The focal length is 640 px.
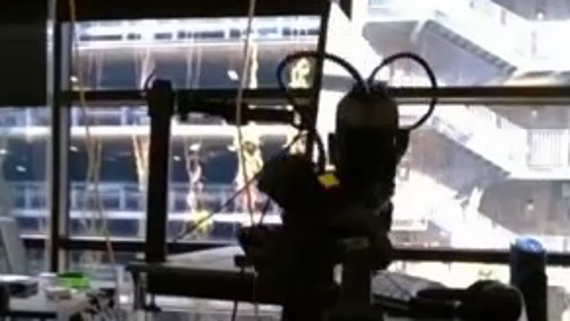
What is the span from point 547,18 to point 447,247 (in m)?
1.203

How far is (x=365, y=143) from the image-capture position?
1.973 feet

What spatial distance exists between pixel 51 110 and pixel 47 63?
24.6 cm

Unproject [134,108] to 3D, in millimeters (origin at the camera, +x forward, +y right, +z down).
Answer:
(3302, -795, -270)

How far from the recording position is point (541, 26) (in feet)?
11.007

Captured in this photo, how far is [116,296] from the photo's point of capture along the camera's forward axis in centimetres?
231.9

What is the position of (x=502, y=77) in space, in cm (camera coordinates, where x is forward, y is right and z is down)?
(335.2, 104.9, -39.5)

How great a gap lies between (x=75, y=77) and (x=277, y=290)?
300.4 centimetres

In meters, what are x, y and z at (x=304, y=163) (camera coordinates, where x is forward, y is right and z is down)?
(0.585, 0.016, 0.004)

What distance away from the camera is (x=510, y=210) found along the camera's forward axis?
3325 millimetres

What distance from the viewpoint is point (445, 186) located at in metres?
3.327

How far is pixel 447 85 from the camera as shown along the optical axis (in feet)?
11.011

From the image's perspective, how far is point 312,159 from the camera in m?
0.609

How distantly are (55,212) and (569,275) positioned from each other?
2640mm

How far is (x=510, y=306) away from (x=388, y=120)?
2.274 feet

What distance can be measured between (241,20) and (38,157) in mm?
1293

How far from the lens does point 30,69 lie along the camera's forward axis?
3.301 metres

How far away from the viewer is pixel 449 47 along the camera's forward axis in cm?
336.5
